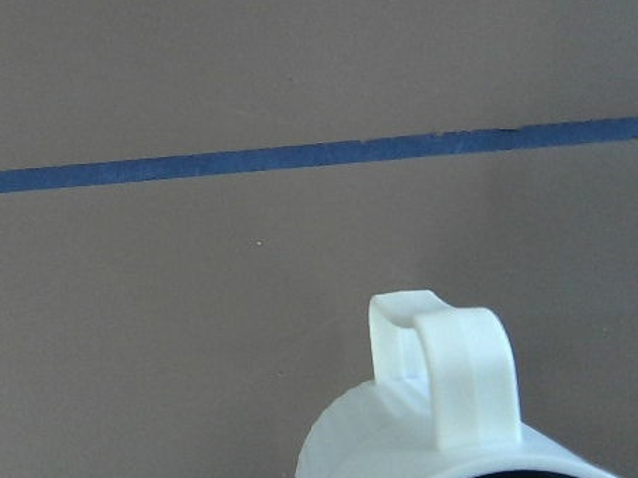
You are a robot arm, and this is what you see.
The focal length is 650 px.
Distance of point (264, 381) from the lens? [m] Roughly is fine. 0.30 metres
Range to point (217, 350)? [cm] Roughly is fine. 29 centimetres
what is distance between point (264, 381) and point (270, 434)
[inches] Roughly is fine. 1 inch
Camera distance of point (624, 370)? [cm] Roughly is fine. 30 centimetres
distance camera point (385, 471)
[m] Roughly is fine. 0.16 metres
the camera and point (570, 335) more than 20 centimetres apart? Yes
